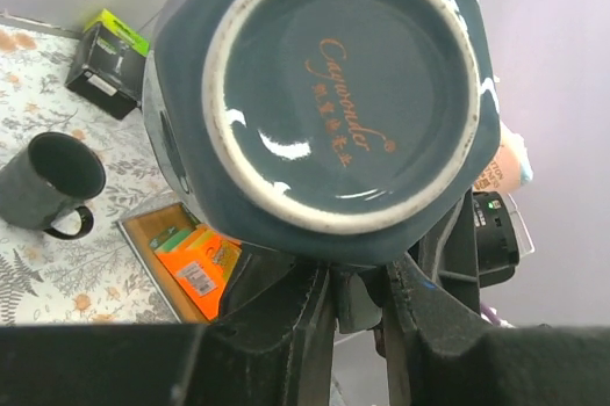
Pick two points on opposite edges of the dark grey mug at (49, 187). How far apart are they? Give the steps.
Physical size ~ 11.7 cm
Edges: (37, 229), (64, 135)
Size in pixels = sqrt((64 - 37)**2 + (229 - 135)**2) = 98 px
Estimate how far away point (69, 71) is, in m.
0.72
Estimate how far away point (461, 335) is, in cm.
7.0
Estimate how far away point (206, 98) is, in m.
0.09
